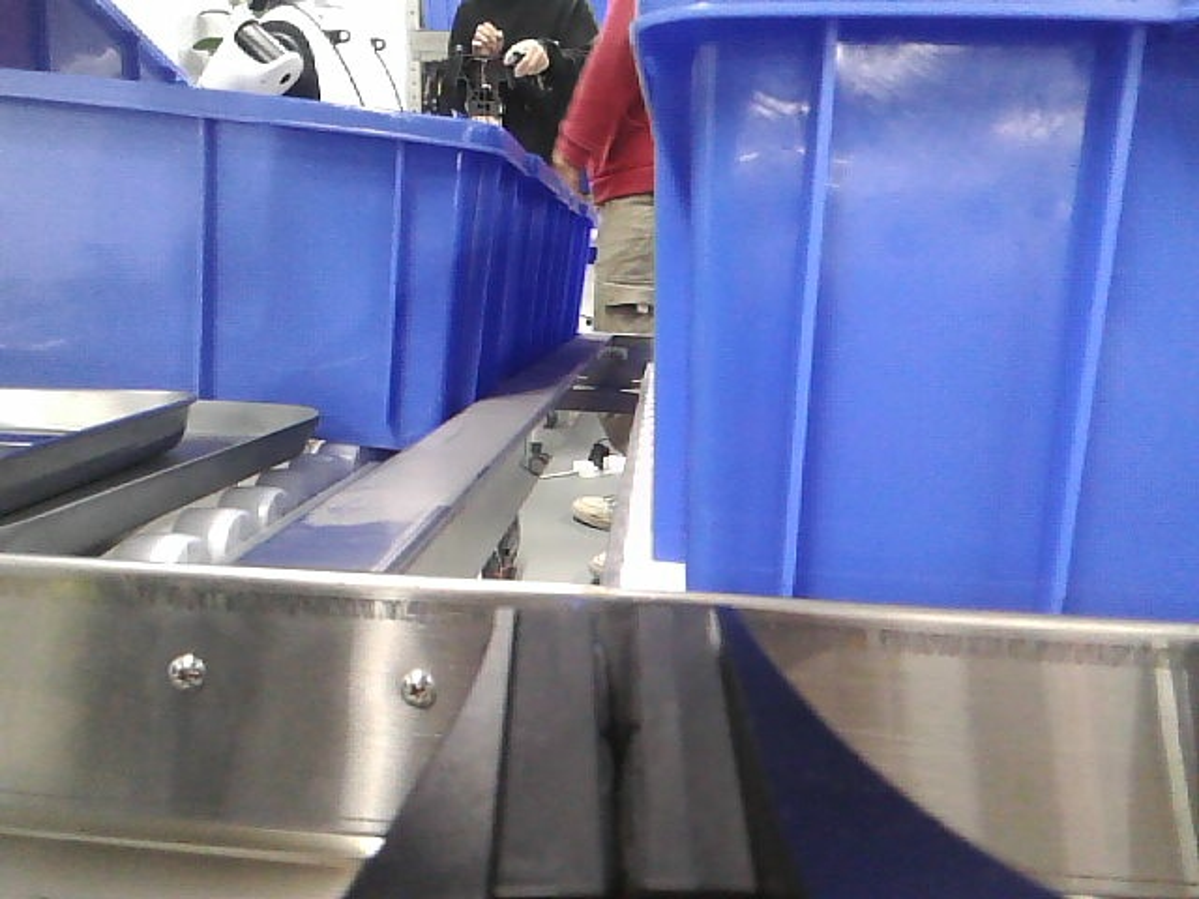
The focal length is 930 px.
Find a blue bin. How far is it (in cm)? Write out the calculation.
Position in the image: (218, 244)
Endpoints: (264, 400), (301, 101)
Apparent size = sqrt((301 - 264)**2 + (400 - 101)**2) = 301 px
True size ~ 15.5 cm
Depth = focal length * true size / apparent size = 930 * 15.5 / 301 = 47.9 cm
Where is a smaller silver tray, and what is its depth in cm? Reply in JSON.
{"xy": [64, 439], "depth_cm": 33.6}
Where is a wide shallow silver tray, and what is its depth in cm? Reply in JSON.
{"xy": [231, 441], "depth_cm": 41.3}
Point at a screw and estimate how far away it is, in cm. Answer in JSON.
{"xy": [418, 688], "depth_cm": 22.8}
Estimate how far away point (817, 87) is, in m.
0.220
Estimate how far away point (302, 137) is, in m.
0.461
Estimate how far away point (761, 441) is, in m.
0.242
